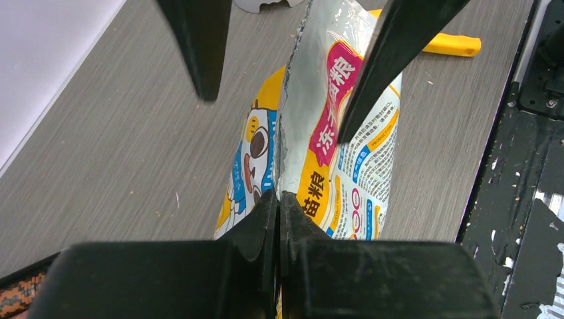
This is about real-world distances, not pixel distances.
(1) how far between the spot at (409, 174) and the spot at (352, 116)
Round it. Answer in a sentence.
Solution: The distance separating the spot at (409, 174) and the spot at (352, 116) is roughly 0.31 m.
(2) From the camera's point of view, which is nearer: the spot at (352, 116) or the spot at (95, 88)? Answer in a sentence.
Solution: When the spot at (352, 116) and the spot at (95, 88) are compared by distance to the camera, the closer is the spot at (352, 116).
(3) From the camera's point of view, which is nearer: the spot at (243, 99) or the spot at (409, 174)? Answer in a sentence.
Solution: Of the two, the spot at (243, 99) and the spot at (409, 174), the one nearest the camera is the spot at (409, 174).
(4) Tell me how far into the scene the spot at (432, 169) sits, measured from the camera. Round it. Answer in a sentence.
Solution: The estimated depth of the spot at (432, 169) from the camera is 0.39 m.
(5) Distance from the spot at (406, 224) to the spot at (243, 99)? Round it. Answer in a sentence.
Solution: The distance from the spot at (243, 99) to the spot at (406, 224) is 0.31 m.
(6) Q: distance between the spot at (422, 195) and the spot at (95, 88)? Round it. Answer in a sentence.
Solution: The segment joining the spot at (422, 195) and the spot at (95, 88) has a length of 0.58 m.
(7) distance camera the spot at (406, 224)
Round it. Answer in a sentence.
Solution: The spot at (406, 224) is at a depth of 0.38 m.
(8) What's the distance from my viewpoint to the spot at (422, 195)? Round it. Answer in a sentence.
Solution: From the look of it, the spot at (422, 195) is 0.38 m from the camera.
